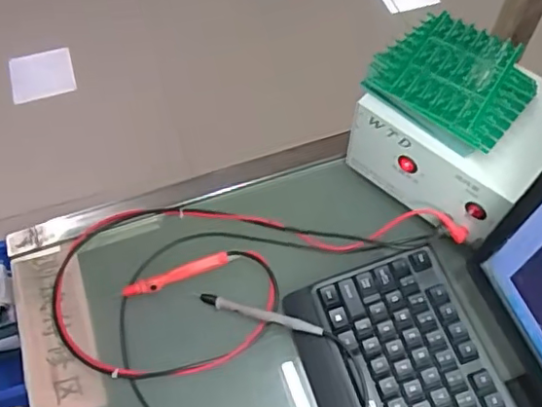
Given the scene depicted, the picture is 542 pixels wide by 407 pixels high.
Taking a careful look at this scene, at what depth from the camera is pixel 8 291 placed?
119.1 centimetres

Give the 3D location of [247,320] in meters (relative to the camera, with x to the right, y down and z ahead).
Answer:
(-0.023, 0.118, 0.585)

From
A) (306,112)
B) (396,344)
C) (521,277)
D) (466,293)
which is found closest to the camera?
(521,277)

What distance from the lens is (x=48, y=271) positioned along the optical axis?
2.064 feet

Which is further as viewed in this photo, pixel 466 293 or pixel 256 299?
pixel 466 293

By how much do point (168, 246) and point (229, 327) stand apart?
0.120m

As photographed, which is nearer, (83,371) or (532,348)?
(532,348)

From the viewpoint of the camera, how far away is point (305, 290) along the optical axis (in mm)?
588

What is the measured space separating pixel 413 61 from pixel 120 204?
35.8 centimetres

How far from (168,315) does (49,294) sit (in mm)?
131

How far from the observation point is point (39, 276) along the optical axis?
0.623 metres

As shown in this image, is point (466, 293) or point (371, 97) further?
point (466, 293)

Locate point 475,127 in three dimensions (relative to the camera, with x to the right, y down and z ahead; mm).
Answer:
(184, -69, 520)

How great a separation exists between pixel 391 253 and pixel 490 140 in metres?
0.154

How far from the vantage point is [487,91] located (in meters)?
0.541

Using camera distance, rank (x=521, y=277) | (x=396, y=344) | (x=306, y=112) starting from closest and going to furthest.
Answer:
(x=521, y=277)
(x=396, y=344)
(x=306, y=112)

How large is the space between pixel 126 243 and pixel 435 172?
0.342 metres

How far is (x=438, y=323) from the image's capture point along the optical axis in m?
0.549

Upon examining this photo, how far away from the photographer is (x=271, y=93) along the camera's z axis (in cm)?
124.3

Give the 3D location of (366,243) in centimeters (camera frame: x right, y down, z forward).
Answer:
(10.2, 4.3, 62.2)

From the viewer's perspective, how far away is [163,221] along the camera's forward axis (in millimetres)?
653

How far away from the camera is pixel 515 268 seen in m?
0.490

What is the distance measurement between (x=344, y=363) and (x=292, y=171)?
24.7 centimetres
